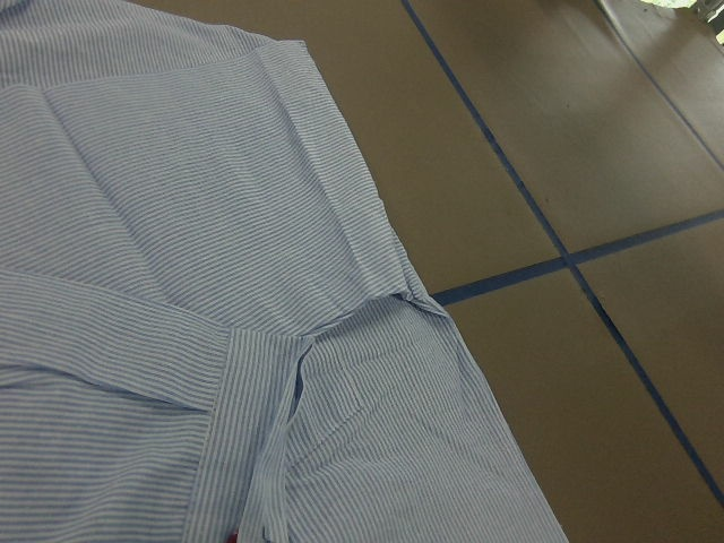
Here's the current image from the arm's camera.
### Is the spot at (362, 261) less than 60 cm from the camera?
yes

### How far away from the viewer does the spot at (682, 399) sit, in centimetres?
Roughly 39.6 cm.

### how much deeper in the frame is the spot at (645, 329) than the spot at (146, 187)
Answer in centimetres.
About 13.7 cm.

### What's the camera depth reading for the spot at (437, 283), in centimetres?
That's 34.4 cm.

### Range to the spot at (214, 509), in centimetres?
Around 21.2 cm.

